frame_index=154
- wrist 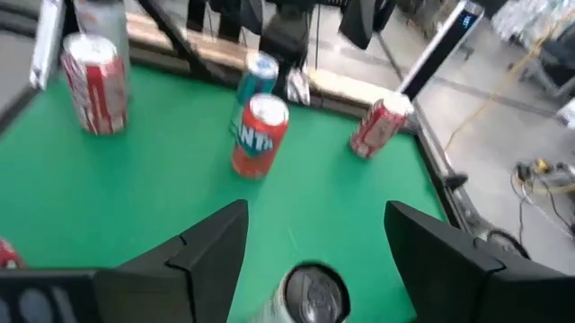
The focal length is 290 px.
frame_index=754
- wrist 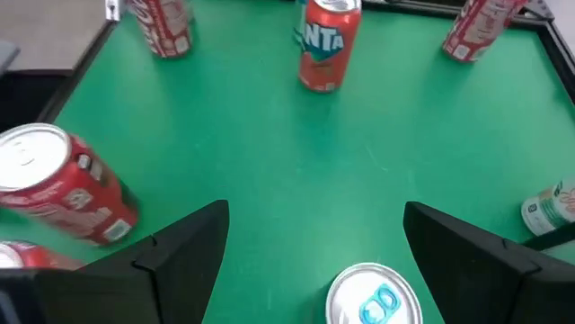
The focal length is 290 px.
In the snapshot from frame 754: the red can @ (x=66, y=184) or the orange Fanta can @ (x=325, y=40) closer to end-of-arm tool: red can
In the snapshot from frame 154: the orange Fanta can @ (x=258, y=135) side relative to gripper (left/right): left
